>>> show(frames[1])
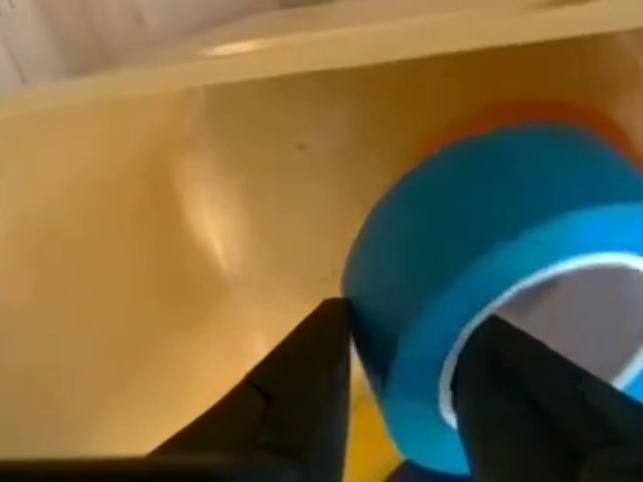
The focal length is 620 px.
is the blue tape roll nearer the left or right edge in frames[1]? right
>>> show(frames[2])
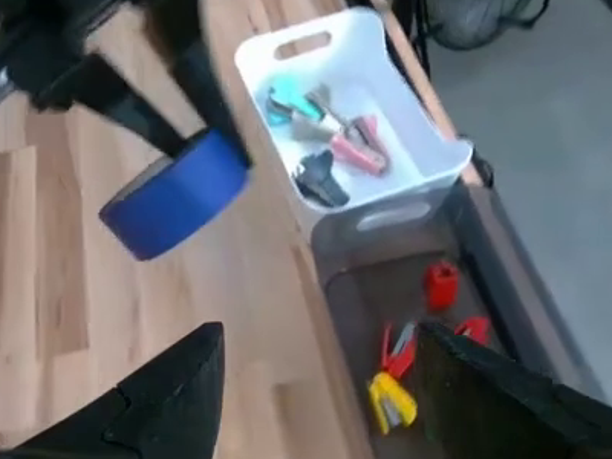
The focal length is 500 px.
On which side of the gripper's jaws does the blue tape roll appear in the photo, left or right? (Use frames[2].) left
